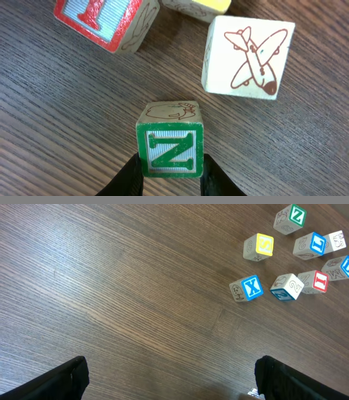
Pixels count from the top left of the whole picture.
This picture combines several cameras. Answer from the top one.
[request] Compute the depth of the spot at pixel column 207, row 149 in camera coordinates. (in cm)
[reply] 11.4 cm
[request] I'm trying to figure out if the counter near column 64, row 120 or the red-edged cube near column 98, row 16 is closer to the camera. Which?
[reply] the red-edged cube
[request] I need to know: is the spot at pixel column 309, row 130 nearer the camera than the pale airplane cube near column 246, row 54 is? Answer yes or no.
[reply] no
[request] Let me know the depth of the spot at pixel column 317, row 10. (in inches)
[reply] 3.5 in
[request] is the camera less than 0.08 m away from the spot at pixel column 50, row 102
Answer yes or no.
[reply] no
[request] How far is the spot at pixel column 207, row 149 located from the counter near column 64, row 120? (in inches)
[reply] 3.8 in
